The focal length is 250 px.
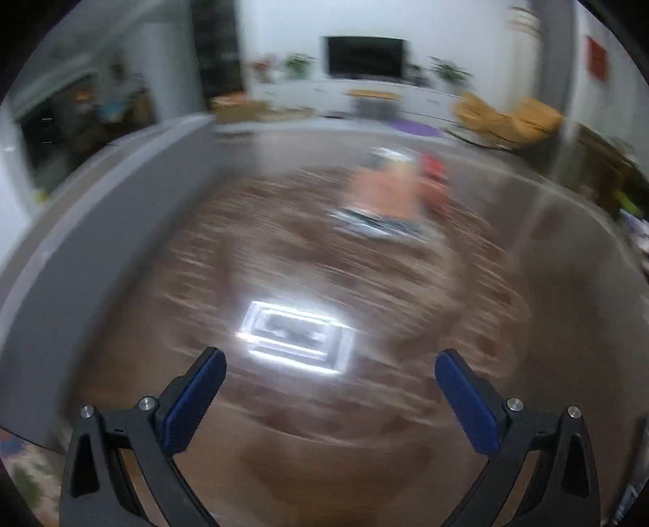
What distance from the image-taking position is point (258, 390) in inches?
5.58

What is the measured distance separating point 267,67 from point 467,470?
3419 millimetres

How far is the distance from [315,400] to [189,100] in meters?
4.560

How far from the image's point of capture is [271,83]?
2.256m

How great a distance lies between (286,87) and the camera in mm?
2254

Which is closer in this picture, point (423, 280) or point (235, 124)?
point (423, 280)

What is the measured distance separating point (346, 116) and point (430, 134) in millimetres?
925

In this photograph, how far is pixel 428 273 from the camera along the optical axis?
20.0 centimetres

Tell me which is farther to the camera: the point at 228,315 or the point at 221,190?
the point at 221,190

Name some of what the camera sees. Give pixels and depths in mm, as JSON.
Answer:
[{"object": "orange packet", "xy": [384, 188], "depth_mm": 263}]

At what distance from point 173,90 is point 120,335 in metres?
4.467

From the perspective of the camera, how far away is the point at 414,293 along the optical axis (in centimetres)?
18.7

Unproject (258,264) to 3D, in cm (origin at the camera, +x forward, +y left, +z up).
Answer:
(21.1, 6.1, 1.1)

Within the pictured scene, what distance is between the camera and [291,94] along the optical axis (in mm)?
2305

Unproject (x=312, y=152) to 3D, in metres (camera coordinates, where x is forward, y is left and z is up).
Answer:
(0.365, 0.026, 0.198)

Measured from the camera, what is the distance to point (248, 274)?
20.3 cm

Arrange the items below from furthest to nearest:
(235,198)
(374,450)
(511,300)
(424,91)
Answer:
(424,91) → (235,198) → (511,300) → (374,450)

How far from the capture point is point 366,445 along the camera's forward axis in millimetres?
119
